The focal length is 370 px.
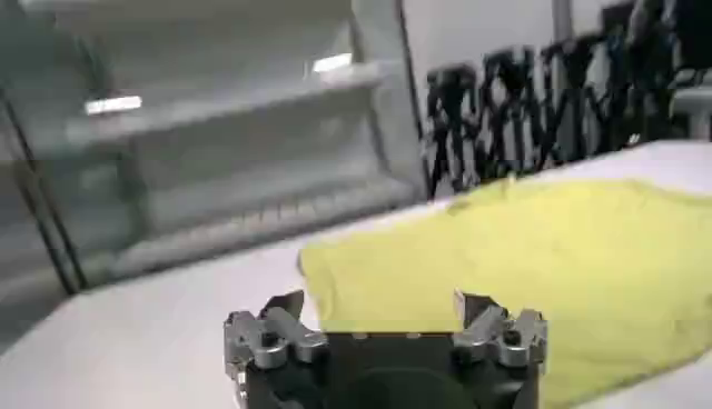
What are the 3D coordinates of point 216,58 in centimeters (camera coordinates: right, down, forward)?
(-49.5, -53.2, 128.6)

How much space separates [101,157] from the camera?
42.83 inches

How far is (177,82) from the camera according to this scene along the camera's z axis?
1217 mm

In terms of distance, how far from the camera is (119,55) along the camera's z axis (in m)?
1.227

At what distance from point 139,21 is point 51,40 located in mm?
309

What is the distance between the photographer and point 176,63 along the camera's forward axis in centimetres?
126.6

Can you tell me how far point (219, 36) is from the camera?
4.199 ft

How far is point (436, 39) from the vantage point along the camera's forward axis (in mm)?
1593

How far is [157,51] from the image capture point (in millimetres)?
1250

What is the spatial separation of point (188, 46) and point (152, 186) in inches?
19.74

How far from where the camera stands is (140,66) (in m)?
1.251

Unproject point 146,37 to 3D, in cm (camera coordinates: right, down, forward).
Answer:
(-71.4, -58.3, 123.2)

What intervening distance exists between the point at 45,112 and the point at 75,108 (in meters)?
0.124

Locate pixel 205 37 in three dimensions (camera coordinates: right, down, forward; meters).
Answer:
(-0.529, -0.600, 1.272)

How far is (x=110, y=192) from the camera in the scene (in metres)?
1.091
